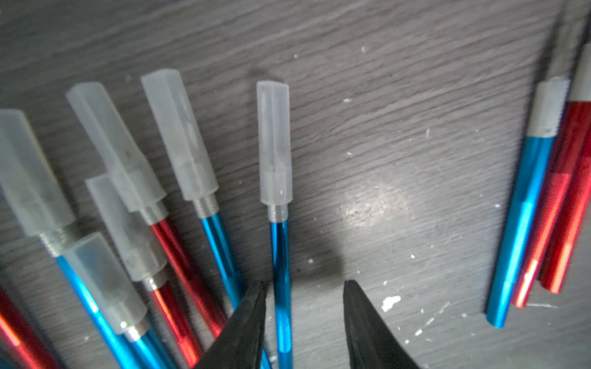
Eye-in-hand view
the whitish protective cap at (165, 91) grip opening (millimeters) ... 12
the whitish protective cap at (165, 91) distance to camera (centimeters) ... 6.6
